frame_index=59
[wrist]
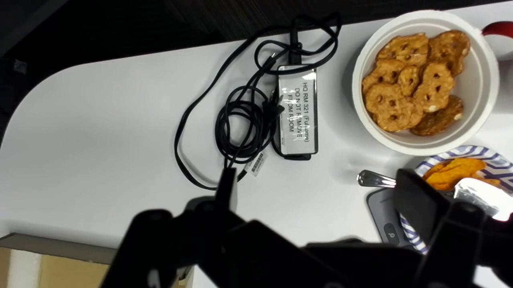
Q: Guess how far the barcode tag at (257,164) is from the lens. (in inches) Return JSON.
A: {"answer_in": 15.1}
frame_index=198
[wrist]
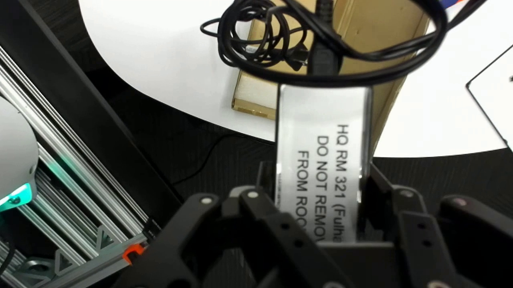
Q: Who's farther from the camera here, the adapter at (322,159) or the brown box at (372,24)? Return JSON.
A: {"answer": "brown box"}
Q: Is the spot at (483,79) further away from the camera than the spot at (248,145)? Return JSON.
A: {"answer": false}
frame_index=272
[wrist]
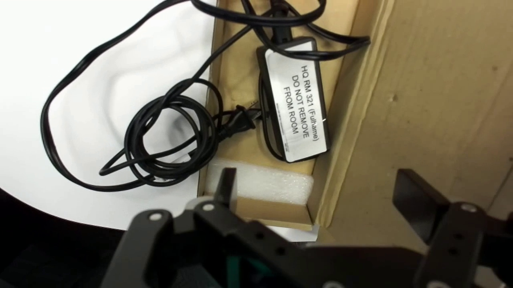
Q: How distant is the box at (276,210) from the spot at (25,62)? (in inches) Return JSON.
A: {"answer_in": 11.1}
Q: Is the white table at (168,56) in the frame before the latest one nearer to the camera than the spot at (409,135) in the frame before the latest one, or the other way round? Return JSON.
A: {"answer": "white table at (168,56) in the frame before the latest one"}
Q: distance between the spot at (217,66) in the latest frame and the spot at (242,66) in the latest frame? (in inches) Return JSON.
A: {"answer_in": 0.9}
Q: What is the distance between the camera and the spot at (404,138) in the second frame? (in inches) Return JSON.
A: {"answer_in": 21.6}
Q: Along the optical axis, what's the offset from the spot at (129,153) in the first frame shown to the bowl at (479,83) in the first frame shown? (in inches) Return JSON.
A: {"answer_in": -2.7}
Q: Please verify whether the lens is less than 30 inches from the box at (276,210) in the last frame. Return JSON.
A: {"answer": true}
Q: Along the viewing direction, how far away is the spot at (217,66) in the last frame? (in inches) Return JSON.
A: {"answer_in": 10.5}
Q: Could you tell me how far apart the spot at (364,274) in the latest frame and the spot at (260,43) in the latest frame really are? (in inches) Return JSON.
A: {"answer_in": 8.9}
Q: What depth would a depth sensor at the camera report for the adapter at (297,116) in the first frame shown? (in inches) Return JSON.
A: {"answer_in": 13.8}
